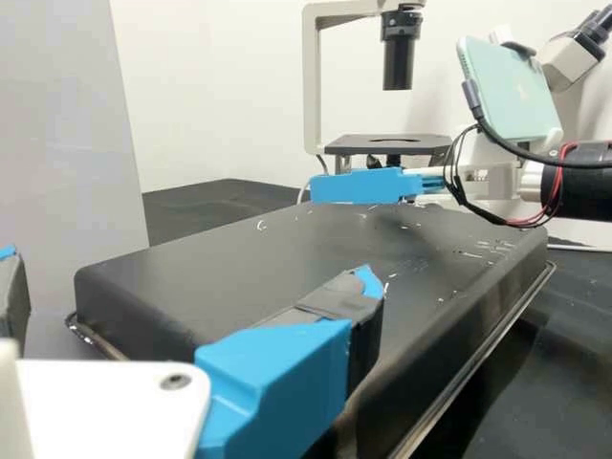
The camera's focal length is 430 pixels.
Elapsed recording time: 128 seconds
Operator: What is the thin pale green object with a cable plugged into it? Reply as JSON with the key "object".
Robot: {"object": "smartphone"}
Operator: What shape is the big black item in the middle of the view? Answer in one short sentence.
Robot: It is rectangular with rounded corners.
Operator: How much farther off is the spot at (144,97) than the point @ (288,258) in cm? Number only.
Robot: 61.9
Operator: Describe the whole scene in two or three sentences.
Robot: An upside-down black pan rests on a dark surface, with blue and black gripper parts in the foreground and another blue-tipped robotic tool reaching in from the right. Behind it stands a microscope, and a pale green phone is mounted near the upper right. The walls are plain and light in colour.
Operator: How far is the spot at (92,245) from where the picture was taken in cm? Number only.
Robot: 33.6
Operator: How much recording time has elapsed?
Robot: 128 seconds
